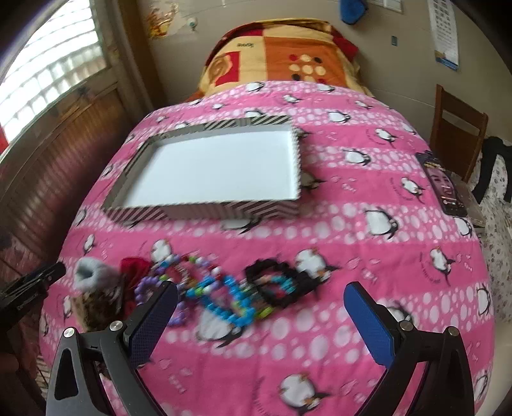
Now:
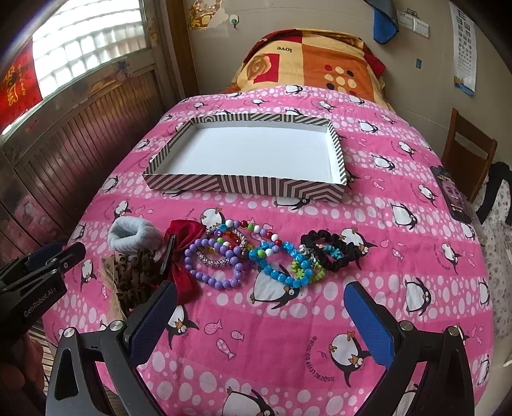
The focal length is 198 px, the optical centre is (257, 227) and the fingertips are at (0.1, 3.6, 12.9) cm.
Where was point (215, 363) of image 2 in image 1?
[169, 396]
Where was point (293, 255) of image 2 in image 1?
[233, 292]
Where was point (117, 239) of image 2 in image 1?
[80, 281]
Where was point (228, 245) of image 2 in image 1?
[173, 281]
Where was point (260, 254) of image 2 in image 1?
[198, 293]
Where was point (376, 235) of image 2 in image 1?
[342, 254]
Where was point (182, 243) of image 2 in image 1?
[132, 281]
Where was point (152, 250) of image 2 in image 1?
[111, 288]
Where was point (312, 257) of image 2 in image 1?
[256, 293]
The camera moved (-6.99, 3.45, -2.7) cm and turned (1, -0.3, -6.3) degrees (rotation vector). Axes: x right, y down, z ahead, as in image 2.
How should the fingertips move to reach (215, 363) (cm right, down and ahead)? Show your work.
In image 1: (169, 396)
Lens distortion: too large to triangulate
Depth ≈ 16.3 cm
Right of the camera ≈ -4.2 cm
Down from the camera ≈ 13.8 cm
From the fingertips = (right, down, depth) - fingertips = (-4.2, 13.8, 16.3) - (0.1, 3.6, 12.9) = (-4.3, 10.2, 3.4) cm
Is that point where the fingertips would close? no
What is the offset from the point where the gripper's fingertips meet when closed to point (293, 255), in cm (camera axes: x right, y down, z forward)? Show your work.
In image 1: (233, 292)
Lens distortion: small
Without the rotation = (233, 292) rotated by (-1, 0.3, 6.3) degrees = (227, 293)
Parallax in x = 227 - 293 = -66 px
Pixels from centre = 227 - 257 = -30 px
Depth = (focal length * move right - pixels from centre * move ahead) / parallax = (198 * (-6.99) - (-30) * (-2.7)) / (-66) = (-1384.02 - 81) / (-66) = -1465.02 / (-66) = 22.2 cm
Right of the camera = (x - centre x) * depth / focal length = (293 - 257) * 22.2 / 198 = 4.0 cm
Down from the camera = (y - centre y) * depth / focal length = (255 - 227) * 22.2 / 198 = 3.1 cm
From the fingertips = (right, down, depth) - fingertips = (4.0, 3.1, 22.2) - (0.1, 3.6, 12.9) = (3.9, -0.5, 9.3) cm
Is that point where the fingertips would close? no
